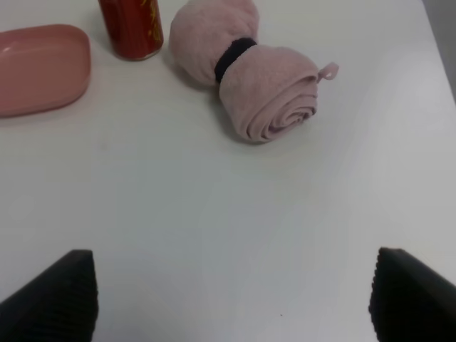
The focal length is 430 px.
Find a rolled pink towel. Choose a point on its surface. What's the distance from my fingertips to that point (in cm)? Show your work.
Where the fingertips would meet: pixel (238, 279), depth ≈ 12.0 cm
Rolled pink towel: pixel (249, 78), depth ≈ 39.8 cm
Ahead = object depth − fingertip depth = 39.8 − 12.0 = 27.8 cm
Right of the fingertips ≈ 1.5 cm
Down from the fingertips ≈ -11.5 cm
Total distance = √(ahead² + right² + down²) = √(27.8² + 1.5² + (-11.5)²) = 30.1 cm
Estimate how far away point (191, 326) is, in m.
0.327
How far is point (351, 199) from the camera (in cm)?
39.9
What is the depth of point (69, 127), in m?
0.450
